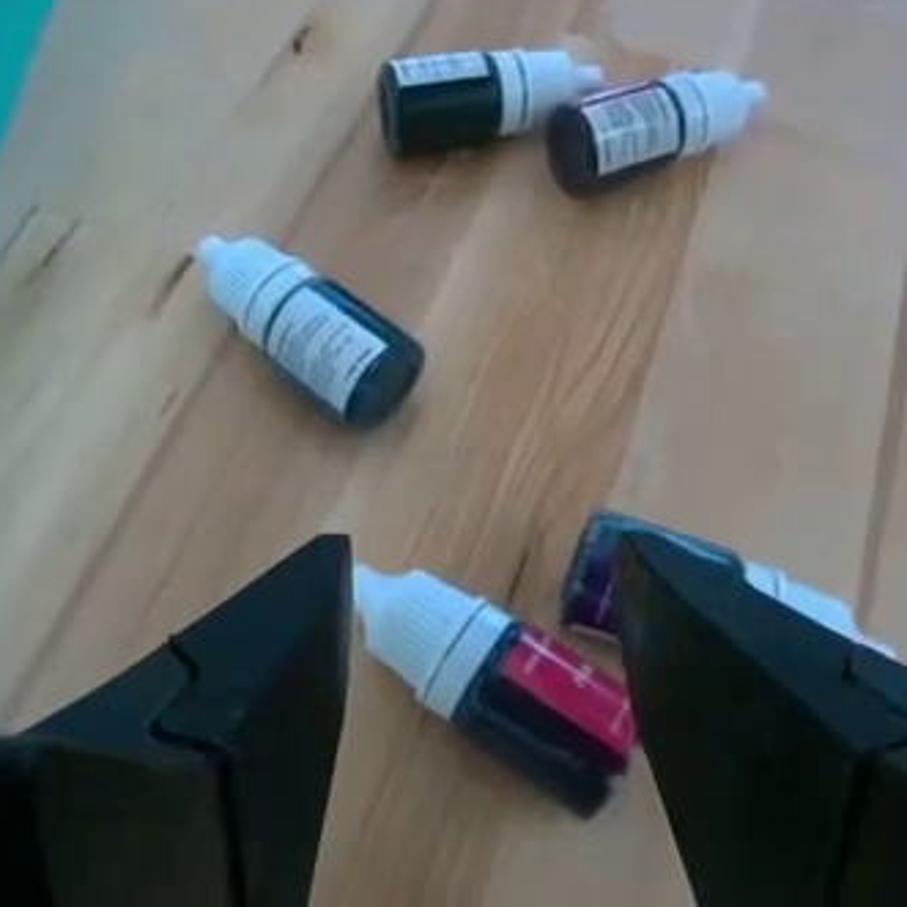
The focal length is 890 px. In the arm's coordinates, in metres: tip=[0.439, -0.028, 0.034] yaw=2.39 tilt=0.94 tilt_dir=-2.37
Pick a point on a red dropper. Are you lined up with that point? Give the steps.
Red dropper: pixel (491, 680)
Spot straight below the gripper: (472, 635)
Error right in the picture ~ 0.003 m
Error up in the picture ~ -0.006 m
Picture right, in the arm's axes = (cos(yaw), sin(yaw)) = (cos(2.39), sin(2.39)) = (-0.731, 0.683)
Picture up, in the arm's axes = (-sin(yaw), cos(yaw)) = (-0.683, -0.731)
Move = error right * picture right + error up * picture up = 0.003 * (-0.731, 0.683) + (-0.006) * (-0.683, -0.731) = (0.002, 0.006) m
Target = tip + move = (0.439, -0.028) + (0.002, 0.006) = (0.441, -0.022) m
Length of the move = sqrt(0.002**2 + 0.006**2) = 0.006 m
Lined up (within 0.02 m)? 0.006 < 0.02, so yes
